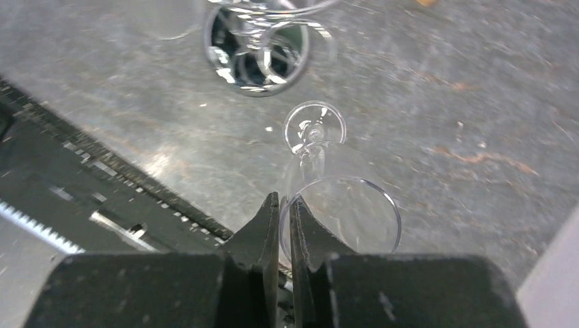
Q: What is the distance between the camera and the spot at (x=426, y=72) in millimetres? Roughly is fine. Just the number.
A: 436
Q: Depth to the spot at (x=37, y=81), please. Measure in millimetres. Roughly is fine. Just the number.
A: 398
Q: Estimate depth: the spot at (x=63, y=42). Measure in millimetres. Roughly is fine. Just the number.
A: 398
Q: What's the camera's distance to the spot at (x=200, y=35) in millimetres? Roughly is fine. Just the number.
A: 411
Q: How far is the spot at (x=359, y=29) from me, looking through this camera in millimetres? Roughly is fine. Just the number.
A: 426
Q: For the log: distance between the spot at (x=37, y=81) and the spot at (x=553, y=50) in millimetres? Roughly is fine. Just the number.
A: 752
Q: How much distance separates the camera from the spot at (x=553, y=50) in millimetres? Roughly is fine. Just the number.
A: 448
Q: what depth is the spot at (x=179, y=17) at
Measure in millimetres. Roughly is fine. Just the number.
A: 408
